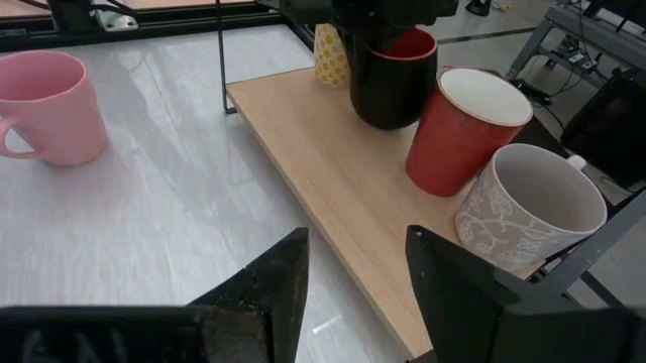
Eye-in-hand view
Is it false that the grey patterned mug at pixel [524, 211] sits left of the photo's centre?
yes
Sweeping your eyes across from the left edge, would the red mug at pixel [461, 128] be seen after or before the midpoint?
after
